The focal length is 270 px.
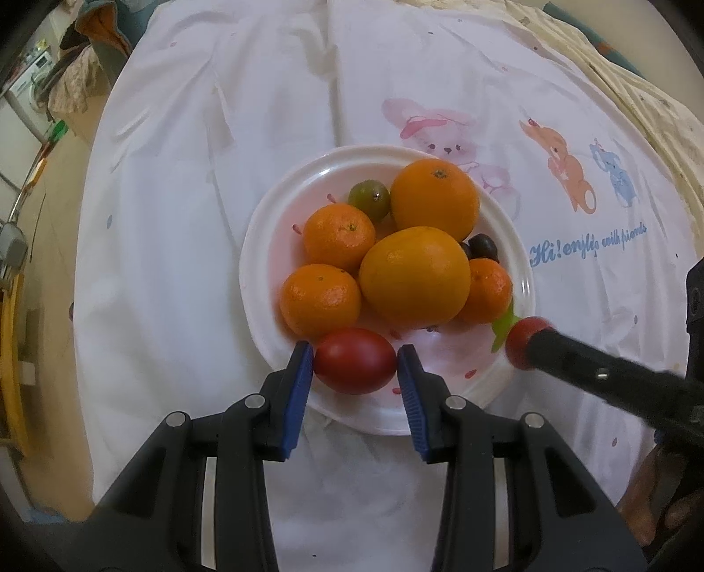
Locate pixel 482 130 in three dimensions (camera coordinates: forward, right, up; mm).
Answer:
(227, 135, 158)

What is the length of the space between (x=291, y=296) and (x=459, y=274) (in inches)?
3.44

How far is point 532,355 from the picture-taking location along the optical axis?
0.337ft

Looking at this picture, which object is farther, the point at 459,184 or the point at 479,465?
the point at 459,184

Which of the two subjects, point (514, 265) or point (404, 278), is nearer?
point (404, 278)

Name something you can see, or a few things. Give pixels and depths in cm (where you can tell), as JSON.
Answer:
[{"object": "dark plum", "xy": [483, 245], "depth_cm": 17.7}, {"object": "knitted cover", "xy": [651, 101]}, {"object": "red tomato", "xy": [354, 361], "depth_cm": 11.4}, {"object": "green fruit", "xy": [370, 197], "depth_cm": 16.9}, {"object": "white plate", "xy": [269, 220], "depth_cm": 15.9}]

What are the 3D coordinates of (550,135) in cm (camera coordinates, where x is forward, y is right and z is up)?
(24.4, 25.6, 19.2)

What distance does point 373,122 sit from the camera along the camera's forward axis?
0.218 metres

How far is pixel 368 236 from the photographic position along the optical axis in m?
0.158

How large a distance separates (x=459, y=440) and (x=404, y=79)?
13.15 inches

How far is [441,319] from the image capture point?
139mm

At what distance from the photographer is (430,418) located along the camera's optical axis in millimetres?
74

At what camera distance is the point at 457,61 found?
0.267 m

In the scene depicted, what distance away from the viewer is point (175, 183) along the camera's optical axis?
6.37 inches

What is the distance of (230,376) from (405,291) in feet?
0.350

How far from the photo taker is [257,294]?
142mm

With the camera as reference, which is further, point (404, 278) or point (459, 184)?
point (459, 184)

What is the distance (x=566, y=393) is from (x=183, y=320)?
11.04 inches
